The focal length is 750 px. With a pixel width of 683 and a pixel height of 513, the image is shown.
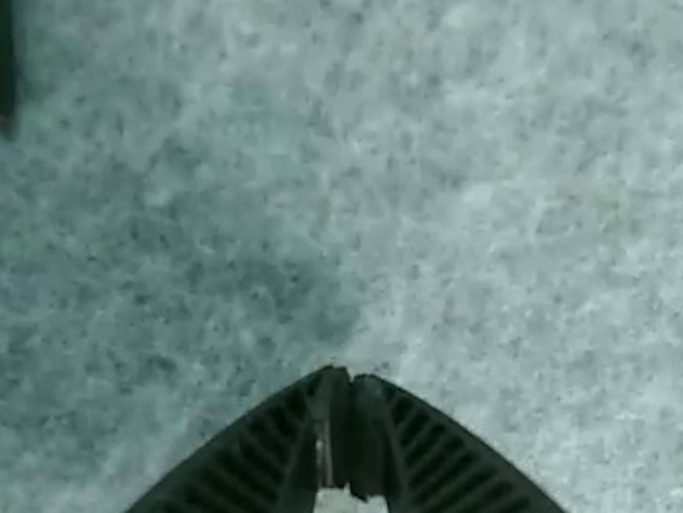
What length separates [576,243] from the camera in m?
0.13

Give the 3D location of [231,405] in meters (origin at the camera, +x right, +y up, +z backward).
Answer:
(-0.018, -0.025, -0.129)

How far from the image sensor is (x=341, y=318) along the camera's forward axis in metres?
0.13

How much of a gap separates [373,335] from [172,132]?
0.05m

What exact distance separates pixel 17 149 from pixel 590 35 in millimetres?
96

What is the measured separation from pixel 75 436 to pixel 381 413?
5.3 centimetres

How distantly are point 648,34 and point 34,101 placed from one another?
10.2 centimetres

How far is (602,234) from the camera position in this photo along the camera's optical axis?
12.6 centimetres

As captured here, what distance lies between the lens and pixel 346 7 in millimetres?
125

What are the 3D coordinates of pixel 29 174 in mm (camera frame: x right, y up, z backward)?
(-50, 13, -127)

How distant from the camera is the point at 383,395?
115 mm

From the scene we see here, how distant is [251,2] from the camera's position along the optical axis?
0.412 ft

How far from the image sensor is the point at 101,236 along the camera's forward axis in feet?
0.42

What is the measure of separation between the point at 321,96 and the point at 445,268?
36 millimetres

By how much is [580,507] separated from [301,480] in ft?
0.18

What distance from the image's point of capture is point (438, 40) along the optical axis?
12.5 cm

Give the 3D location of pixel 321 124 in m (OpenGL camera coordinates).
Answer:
(-0.003, 0.022, -0.126)

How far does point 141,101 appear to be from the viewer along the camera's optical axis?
0.13m
